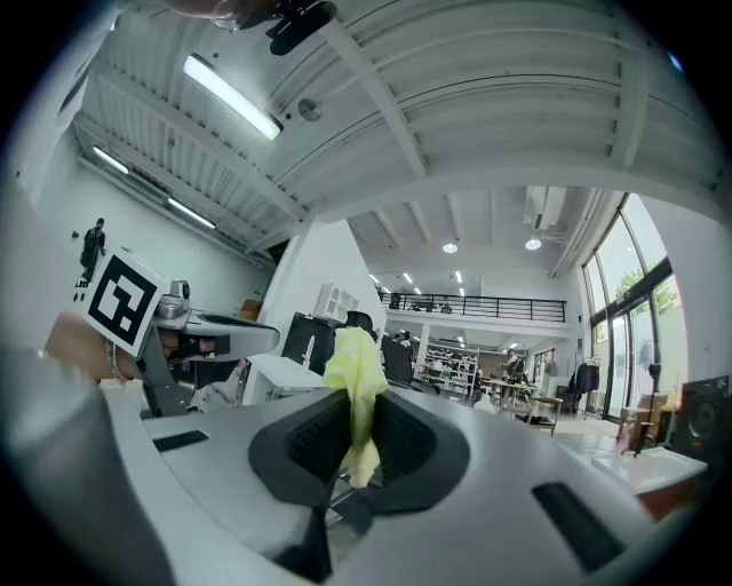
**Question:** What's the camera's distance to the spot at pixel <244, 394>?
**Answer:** Maybe 1653 millimeters.

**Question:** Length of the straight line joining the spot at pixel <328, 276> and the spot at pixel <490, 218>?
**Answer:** ~5638 millimeters

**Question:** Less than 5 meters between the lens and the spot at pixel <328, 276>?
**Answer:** yes

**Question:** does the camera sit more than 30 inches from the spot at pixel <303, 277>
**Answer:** yes

